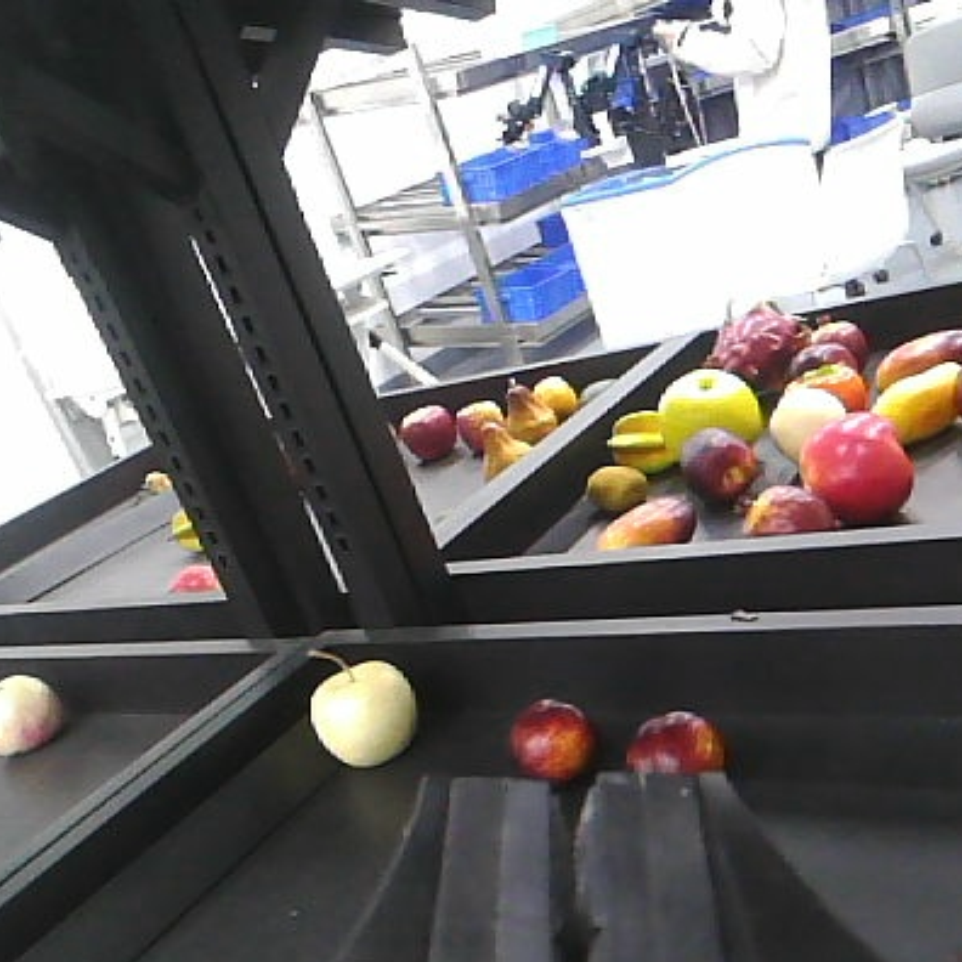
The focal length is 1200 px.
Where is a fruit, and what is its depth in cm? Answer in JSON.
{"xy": [365, 703], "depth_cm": 92.6}
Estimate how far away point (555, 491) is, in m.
1.335
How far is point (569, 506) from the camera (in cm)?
135.5
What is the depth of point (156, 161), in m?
0.873
